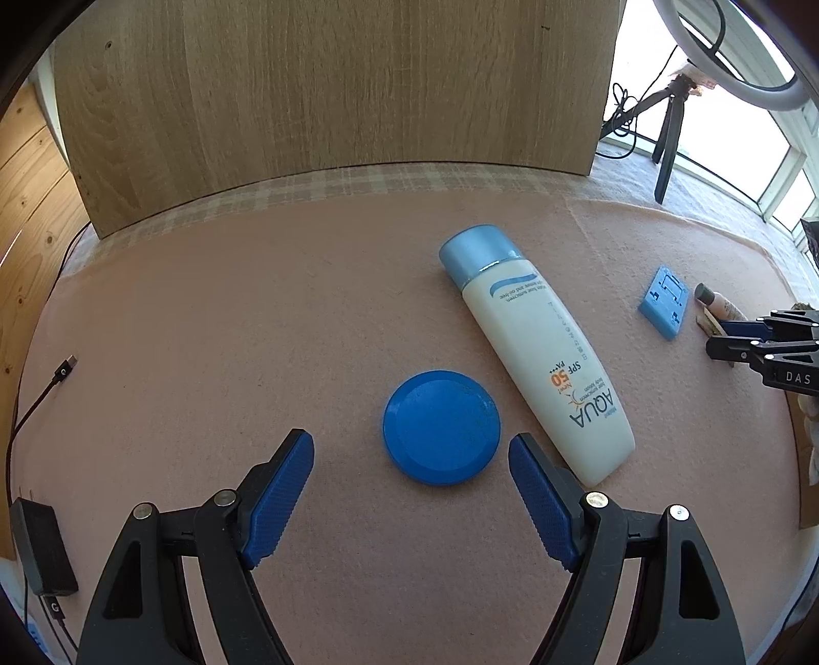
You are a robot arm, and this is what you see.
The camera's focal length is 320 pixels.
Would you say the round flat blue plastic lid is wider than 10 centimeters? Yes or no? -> no
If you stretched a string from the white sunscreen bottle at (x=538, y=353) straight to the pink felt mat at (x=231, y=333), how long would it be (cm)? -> 16.2 centimeters
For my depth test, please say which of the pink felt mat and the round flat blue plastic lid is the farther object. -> the pink felt mat
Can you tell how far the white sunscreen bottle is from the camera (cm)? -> 13.2 centimeters
